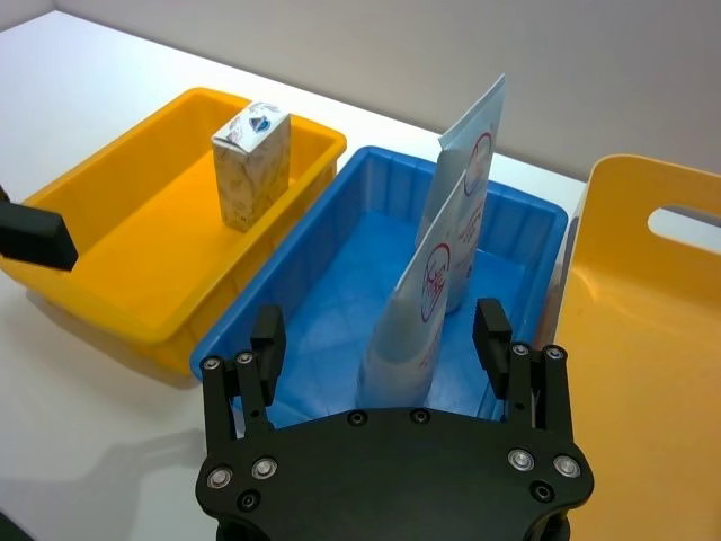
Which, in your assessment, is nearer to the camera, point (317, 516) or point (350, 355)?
point (317, 516)

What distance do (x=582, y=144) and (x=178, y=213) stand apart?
42.1cm

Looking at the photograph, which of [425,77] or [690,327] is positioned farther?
[425,77]

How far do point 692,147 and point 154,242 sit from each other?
0.511 meters

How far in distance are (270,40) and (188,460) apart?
500 mm

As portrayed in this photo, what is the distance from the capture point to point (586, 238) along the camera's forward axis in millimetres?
371

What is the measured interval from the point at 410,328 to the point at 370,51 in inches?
16.31

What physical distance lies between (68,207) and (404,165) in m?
0.290

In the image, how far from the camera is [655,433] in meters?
0.315

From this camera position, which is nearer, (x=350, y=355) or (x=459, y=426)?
(x=459, y=426)

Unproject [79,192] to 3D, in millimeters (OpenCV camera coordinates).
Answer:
(-242, -66, 375)

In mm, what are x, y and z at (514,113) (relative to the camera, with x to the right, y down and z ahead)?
(164, -168, 476)

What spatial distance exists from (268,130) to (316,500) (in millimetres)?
303

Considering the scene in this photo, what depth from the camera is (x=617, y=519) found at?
0.925 ft

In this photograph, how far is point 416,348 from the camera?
0.707 ft

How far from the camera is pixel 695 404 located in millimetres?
327

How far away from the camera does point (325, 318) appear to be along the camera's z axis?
0.370 m

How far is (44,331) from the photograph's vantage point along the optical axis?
351 millimetres

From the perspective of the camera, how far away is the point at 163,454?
30.1cm

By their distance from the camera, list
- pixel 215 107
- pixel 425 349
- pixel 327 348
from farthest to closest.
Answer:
1. pixel 215 107
2. pixel 327 348
3. pixel 425 349

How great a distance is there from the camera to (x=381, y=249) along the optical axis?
421 millimetres

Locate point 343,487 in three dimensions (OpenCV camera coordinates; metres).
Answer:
(-0.004, 0.050, 0.101)

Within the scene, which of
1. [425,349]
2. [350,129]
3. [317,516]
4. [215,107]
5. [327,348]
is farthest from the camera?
[350,129]
